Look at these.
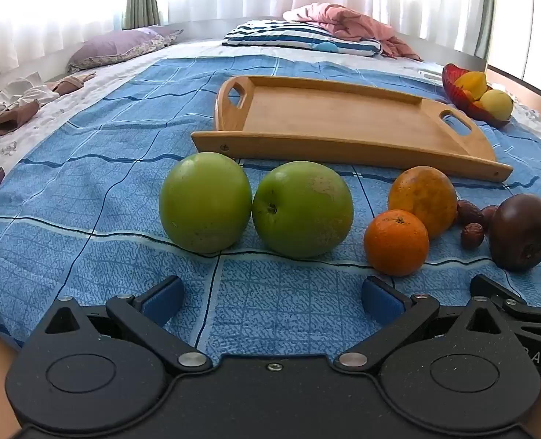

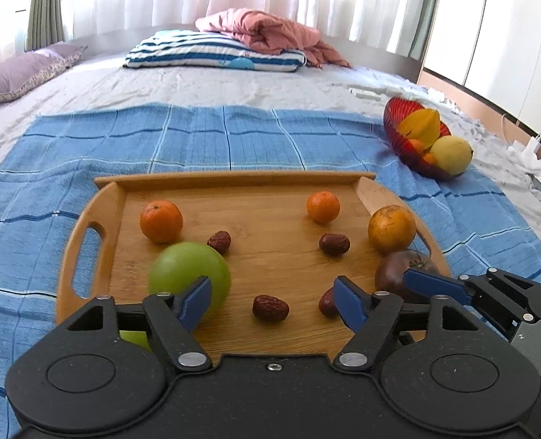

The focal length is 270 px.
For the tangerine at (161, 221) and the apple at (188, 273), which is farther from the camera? tangerine
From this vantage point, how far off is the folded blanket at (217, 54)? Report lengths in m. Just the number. 0.850
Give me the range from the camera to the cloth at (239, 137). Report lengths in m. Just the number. 0.437
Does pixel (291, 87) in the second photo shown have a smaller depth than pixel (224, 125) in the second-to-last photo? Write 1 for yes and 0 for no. 0
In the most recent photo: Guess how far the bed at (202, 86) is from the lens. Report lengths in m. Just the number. 0.679
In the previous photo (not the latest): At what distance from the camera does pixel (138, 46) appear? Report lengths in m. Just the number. 1.022
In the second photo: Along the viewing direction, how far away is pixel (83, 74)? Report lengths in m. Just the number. 0.789
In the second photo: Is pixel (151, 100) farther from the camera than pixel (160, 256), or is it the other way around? pixel (151, 100)
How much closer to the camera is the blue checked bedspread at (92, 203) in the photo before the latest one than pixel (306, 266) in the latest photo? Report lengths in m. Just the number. 0.064
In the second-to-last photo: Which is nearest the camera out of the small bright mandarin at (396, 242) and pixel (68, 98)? small bright mandarin at (396, 242)
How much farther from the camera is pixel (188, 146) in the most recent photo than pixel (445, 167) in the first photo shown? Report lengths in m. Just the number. 0.144
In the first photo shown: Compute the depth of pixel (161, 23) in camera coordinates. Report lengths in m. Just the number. 1.318
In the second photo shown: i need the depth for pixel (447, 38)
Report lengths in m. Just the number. 1.068
